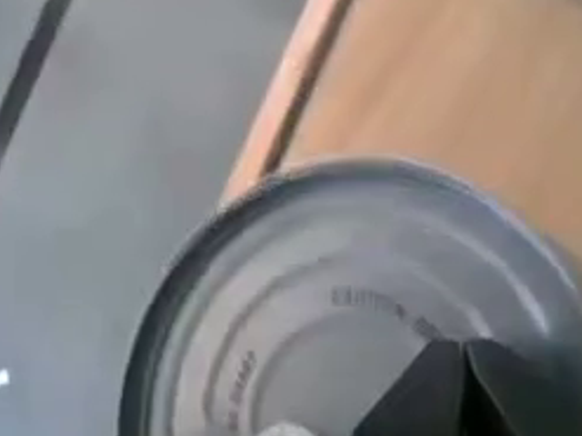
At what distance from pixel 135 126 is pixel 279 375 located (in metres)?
1.485

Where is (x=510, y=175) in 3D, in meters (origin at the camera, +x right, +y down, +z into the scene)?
(0.051, -0.010, 0.172)

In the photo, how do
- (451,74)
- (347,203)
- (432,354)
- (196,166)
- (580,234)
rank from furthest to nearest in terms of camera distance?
(196,166) > (451,74) > (580,234) > (347,203) > (432,354)

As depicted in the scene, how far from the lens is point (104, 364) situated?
58.36 inches

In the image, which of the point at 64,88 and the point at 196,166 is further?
the point at 64,88

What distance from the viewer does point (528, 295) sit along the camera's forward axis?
0.351 ft

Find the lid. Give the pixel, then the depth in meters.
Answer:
(345, 345), 0.118 meters

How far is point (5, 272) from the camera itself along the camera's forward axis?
65.66 inches

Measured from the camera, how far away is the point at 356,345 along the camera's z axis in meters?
0.117

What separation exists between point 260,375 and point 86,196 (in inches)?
59.99

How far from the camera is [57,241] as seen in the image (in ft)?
5.278

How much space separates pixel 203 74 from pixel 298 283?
1.412m

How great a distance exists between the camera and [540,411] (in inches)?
3.02

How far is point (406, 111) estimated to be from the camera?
191mm

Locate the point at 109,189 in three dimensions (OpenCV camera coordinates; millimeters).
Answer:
(-349, -54, 1564)

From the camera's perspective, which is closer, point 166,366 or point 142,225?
point 166,366

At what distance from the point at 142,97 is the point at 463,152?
4.733ft

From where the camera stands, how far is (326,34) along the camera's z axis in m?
0.210
